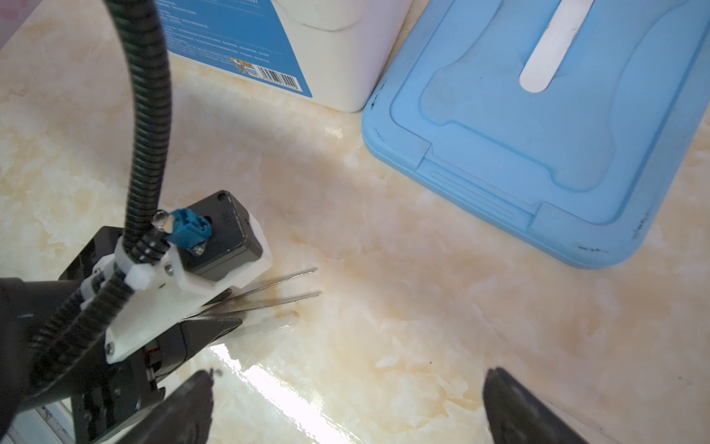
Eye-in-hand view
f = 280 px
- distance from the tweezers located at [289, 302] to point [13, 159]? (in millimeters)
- Roughly 380 mm.
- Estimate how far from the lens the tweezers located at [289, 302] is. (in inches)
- Around 9.7 in.
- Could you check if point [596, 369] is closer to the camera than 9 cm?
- No.
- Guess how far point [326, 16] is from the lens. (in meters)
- I'd estimate 0.170 m.
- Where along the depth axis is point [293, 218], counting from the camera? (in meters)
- 0.264 m, roughly.
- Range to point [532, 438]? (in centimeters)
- I'd say 7.1 cm.
